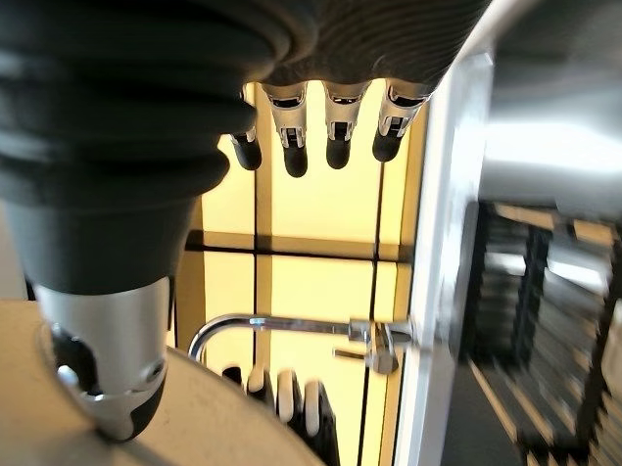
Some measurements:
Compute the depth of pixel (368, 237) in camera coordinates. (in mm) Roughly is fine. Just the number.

523

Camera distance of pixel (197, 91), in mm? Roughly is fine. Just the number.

49

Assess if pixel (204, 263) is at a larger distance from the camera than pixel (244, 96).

yes

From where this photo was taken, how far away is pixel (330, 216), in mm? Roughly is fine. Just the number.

516

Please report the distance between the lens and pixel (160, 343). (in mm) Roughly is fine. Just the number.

74

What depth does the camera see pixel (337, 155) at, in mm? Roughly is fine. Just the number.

169

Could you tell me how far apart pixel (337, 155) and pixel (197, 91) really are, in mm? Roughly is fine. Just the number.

126

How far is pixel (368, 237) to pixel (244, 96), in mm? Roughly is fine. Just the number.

475

